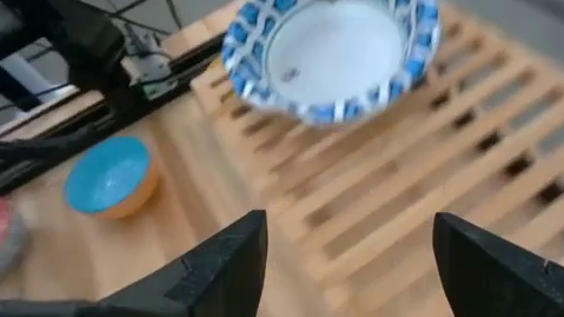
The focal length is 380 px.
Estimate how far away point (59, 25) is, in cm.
51.1
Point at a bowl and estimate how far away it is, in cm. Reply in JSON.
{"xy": [113, 178], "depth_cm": 54.8}
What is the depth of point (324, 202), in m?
0.284
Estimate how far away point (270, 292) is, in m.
0.432
